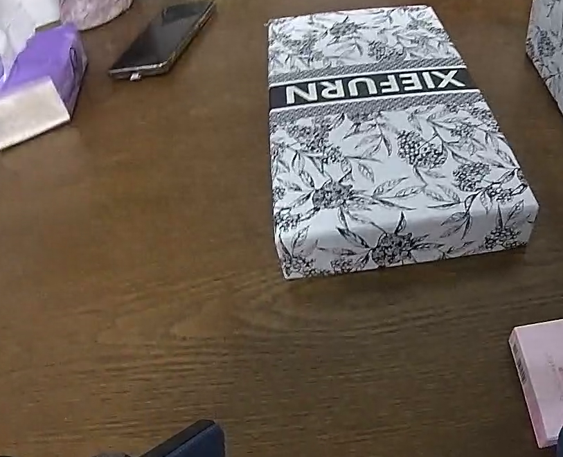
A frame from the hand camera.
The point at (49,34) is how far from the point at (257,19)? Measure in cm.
23.4 centimetres
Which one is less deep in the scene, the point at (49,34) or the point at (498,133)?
the point at (498,133)
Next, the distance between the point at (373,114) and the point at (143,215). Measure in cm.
18.0 centimetres
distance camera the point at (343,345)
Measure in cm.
27.9 centimetres
